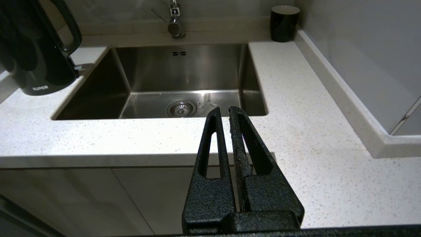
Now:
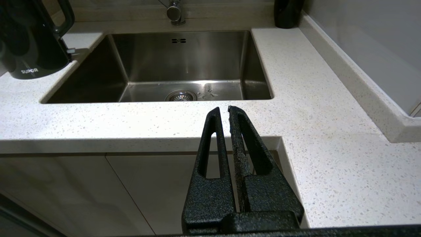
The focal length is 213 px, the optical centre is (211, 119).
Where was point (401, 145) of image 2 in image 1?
[382, 160]
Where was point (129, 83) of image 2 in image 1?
[131, 93]
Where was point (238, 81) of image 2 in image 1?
[237, 90]
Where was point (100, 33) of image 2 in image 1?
[105, 47]
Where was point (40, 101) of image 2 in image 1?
[51, 117]
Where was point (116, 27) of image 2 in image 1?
[119, 41]
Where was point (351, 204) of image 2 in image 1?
[334, 217]
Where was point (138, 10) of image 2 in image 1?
[140, 24]
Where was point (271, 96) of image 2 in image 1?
[266, 112]
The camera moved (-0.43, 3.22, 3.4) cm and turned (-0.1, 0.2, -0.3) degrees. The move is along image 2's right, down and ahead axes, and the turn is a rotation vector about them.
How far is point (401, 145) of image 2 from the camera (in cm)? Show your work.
In image 1: (382, 160)
Lens distortion: small
Corrected for the turn = (382, 160) rotated by (0.1, -0.2, 0.3) degrees = (381, 160)
Shift in x = 381 - 401 = -20 px
Pixels from centre = 381 - 211 = 170 px
Depth = (focal length * move right - pixels from centre * move ahead) / shift = (213 * (-0.43) - 170 * 3.4) / (-20) = (-91.59 - 578) / (-20) = -669.59 / (-20) = 33.5 cm
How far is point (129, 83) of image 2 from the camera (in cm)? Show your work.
In image 1: (131, 93)
Lens distortion: small
Corrected for the turn = (131, 93) rotated by (0.1, -0.2, 0.3) degrees = (130, 92)
Shift in y = 92 - 83 = 9 px, too small to triangulate
Depth by eye: about 85.0 cm
